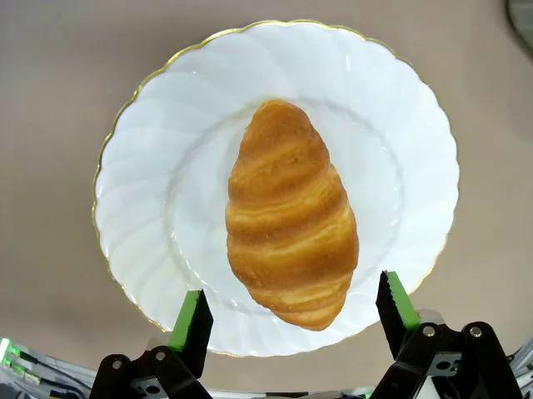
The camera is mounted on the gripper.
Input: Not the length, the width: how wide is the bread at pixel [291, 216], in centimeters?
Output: Approximately 6.4 centimeters
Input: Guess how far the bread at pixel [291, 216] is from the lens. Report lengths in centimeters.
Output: Approximately 13.4 centimeters
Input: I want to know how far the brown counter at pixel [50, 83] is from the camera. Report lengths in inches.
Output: Approximately 4.9 inches
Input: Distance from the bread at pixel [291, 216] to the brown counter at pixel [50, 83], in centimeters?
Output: Approximately 14.7 centimeters
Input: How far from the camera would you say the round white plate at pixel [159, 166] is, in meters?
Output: Approximately 0.145 meters
